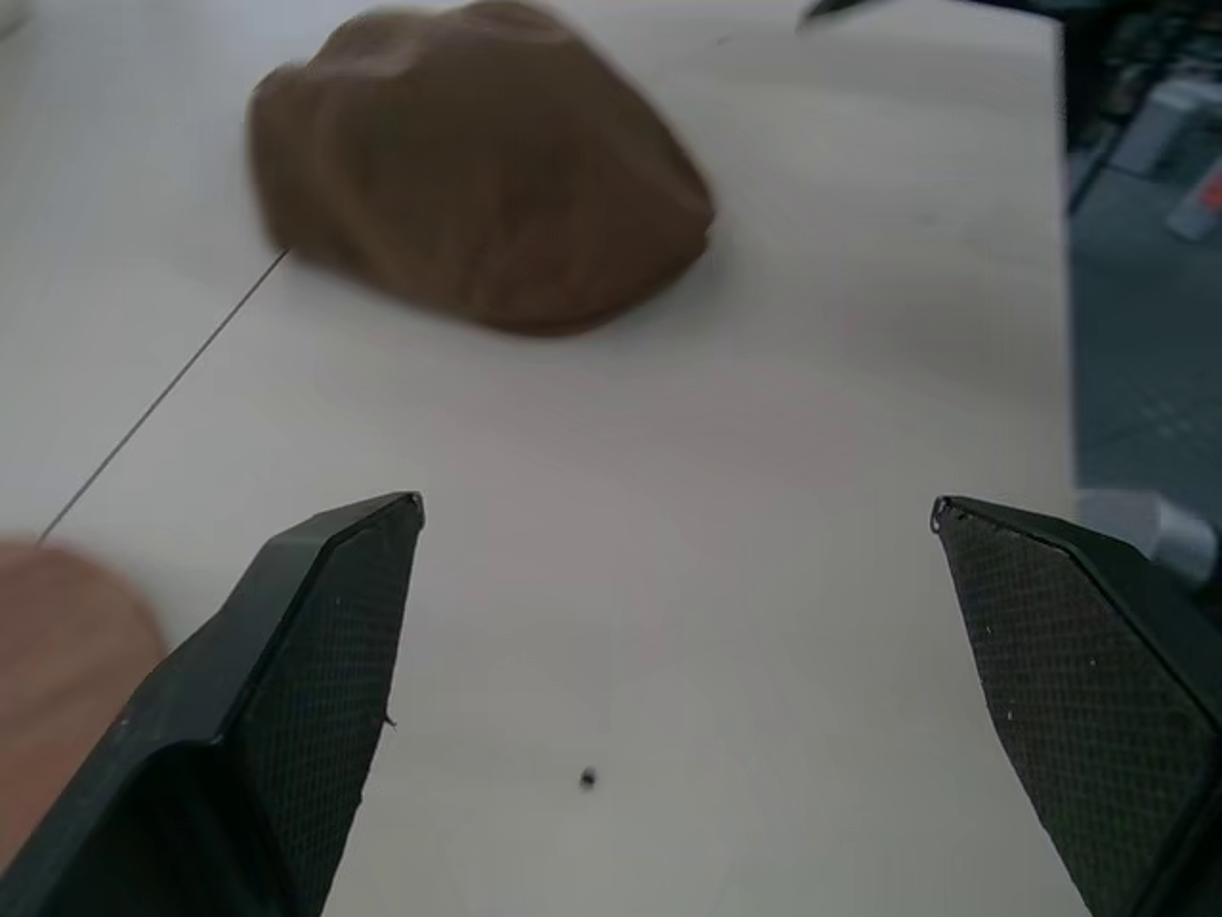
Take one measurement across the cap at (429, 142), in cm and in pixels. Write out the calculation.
Physical span ≈ 23.9 cm
Edges: (254, 92), (711, 223)
Apparent span = √((711 - 254)² + (223 - 92)²) = 475 px
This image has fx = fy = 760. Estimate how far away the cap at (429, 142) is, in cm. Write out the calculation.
Distance from the camera = focal length × physical span / apparent span = 760 × 23.9 / 475 = 38.2 cm
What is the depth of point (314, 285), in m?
0.373
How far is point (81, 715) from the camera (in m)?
0.239
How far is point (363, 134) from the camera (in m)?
0.352
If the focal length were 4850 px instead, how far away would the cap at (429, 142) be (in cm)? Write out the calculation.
Distance from the camera = focal length × physical span / apparent span = 4850 × 23.9 / 475 = 244.0 cm
